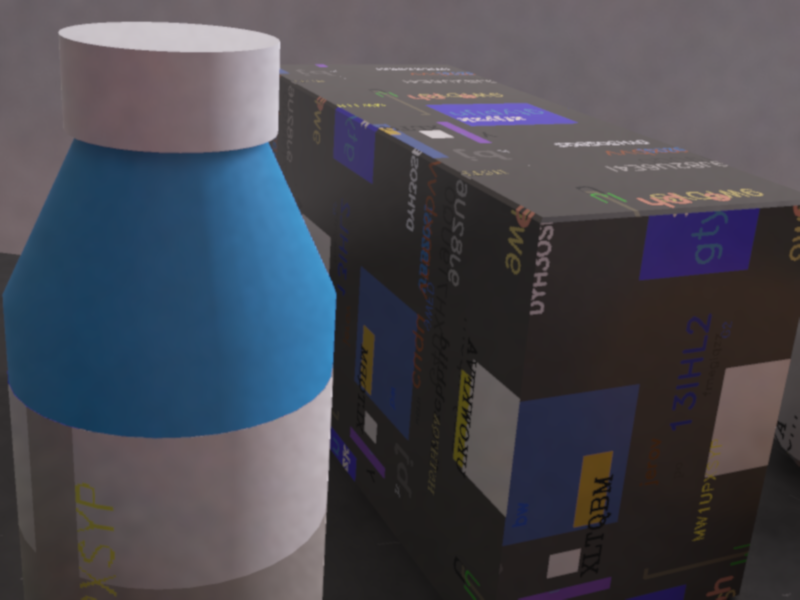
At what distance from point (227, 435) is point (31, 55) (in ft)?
1.570

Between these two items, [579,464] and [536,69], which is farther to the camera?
[536,69]

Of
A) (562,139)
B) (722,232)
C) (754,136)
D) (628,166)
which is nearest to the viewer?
(722,232)

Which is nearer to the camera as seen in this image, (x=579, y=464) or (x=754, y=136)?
(x=579, y=464)

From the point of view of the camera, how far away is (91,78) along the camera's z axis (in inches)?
5.32

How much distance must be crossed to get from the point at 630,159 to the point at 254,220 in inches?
4.35

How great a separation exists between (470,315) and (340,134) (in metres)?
0.076

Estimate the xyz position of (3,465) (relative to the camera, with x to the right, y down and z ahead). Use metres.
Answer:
(-0.103, 0.043, 0.271)

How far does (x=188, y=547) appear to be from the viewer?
14.7cm

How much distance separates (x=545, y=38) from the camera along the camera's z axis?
518 mm

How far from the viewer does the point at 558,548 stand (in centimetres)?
20.8

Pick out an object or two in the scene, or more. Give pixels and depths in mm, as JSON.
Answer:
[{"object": "box", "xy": [542, 332], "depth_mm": 187}]

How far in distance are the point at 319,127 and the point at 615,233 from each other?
0.111m

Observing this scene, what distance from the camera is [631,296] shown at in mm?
193

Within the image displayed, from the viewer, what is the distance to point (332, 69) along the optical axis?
1.040ft

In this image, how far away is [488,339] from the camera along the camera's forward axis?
0.199 m

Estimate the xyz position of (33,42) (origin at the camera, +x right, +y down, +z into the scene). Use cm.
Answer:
(-19.6, -13.8, 56.0)

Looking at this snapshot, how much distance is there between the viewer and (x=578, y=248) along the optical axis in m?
0.184
